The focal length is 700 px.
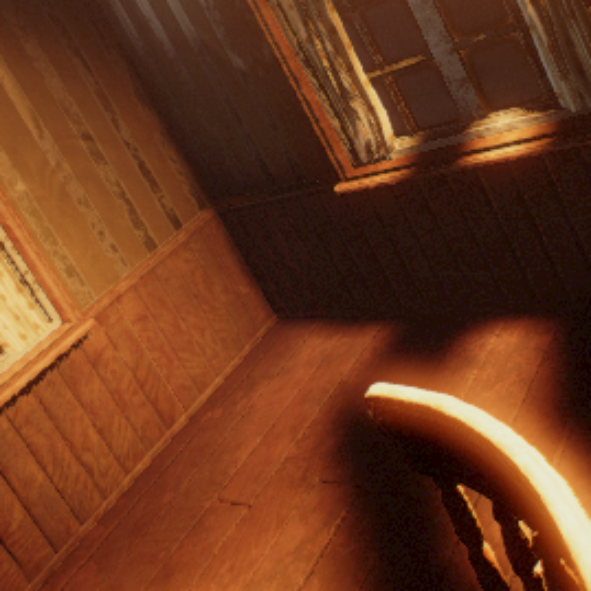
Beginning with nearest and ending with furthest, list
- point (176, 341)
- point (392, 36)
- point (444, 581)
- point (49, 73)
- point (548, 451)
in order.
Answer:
point (444, 581)
point (548, 451)
point (49, 73)
point (176, 341)
point (392, 36)

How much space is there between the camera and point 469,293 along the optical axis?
357 cm

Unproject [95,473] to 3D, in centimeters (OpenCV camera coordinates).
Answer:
(-100, 84, 375)

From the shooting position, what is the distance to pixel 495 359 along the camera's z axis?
10.7 feet

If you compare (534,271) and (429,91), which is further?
(429,91)

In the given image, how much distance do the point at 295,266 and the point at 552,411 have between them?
1793 mm

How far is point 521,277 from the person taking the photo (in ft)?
10.9

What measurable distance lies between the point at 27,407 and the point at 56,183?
1107 mm

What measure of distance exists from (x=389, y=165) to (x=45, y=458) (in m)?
2.15

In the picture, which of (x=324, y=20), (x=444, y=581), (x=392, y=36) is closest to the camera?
(x=444, y=581)

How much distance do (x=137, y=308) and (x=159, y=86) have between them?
1.28 m

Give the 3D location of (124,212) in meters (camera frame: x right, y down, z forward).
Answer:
(-0.97, -0.48, 3.92)

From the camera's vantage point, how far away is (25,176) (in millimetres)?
3519

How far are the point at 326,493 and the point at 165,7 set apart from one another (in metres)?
2.49

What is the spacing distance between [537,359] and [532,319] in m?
0.29

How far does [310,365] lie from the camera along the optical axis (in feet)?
13.1

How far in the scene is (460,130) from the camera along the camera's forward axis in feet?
9.89

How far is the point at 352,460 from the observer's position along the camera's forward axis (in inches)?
125

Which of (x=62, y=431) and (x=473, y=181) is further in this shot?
(x=62, y=431)

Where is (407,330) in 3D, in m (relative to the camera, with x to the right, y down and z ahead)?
(0.58, 0.15, 3.80)

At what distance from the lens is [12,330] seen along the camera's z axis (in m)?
3.43

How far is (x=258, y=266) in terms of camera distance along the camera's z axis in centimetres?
444
